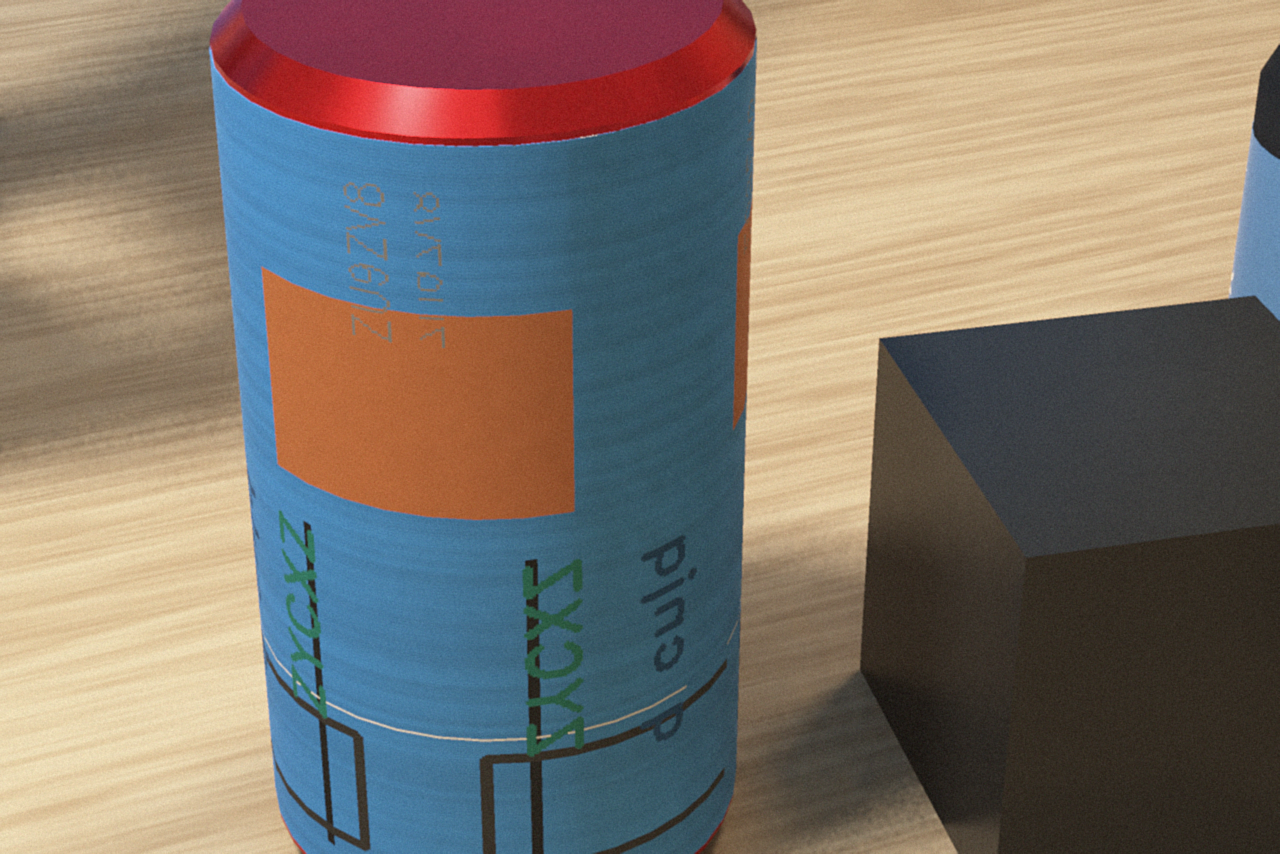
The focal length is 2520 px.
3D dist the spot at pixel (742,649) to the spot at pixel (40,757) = 10.8 cm
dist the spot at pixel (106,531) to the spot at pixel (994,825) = 16.7 cm
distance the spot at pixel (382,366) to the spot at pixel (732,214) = 4.6 cm
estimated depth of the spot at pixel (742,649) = 39.7 cm
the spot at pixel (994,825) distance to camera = 33.7 cm
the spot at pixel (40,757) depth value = 37.3 cm
